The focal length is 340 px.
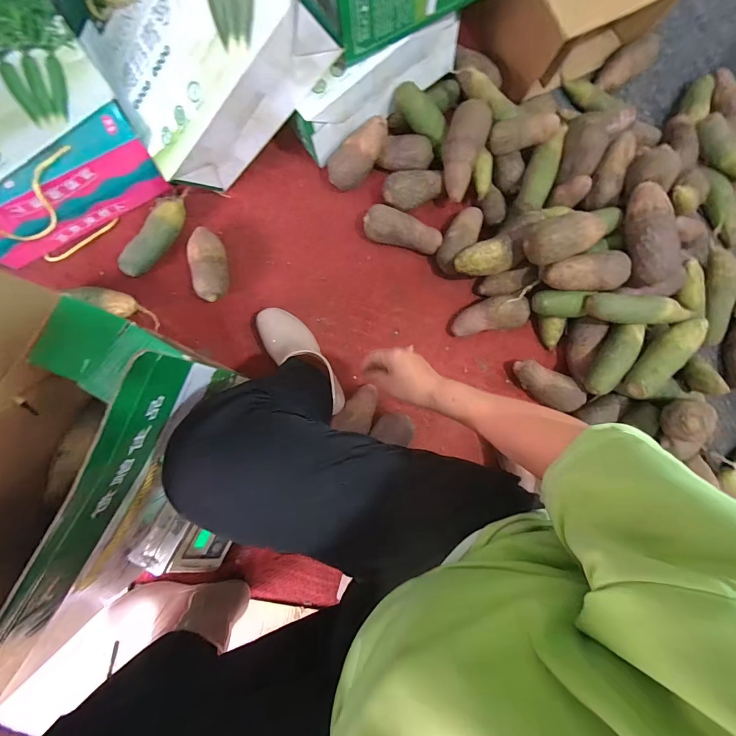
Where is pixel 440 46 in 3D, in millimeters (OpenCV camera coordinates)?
(141, -622, 664)

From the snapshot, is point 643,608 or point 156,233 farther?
point 156,233

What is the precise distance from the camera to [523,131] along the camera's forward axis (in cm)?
67.7

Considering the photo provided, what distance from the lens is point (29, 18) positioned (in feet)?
1.452

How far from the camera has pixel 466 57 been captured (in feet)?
2.401

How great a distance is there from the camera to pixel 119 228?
2.285 feet

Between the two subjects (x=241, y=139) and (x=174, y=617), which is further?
(x=241, y=139)

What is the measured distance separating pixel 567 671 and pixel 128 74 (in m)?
0.908

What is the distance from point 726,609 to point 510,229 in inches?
26.97

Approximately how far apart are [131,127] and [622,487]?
855 mm

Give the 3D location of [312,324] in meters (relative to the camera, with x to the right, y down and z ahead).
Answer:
(-0.118, -0.092, 0.728)

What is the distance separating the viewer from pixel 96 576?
354 mm

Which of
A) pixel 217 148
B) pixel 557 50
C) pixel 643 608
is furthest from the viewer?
pixel 557 50

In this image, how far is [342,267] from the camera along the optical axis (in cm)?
74.8

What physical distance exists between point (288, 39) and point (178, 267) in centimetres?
42.8

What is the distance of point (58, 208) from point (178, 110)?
27.2cm

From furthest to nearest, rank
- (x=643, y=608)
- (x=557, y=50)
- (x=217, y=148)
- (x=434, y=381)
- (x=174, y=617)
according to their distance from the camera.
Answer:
(x=557, y=50), (x=217, y=148), (x=174, y=617), (x=434, y=381), (x=643, y=608)

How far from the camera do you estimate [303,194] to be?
2.455 feet

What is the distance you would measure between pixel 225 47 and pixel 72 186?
346 millimetres

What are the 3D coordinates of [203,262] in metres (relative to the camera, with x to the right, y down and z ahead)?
(-0.308, -0.198, 0.643)

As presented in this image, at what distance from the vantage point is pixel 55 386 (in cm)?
36.5

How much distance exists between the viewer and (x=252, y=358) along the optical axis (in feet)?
2.195

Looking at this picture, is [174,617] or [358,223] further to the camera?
[358,223]
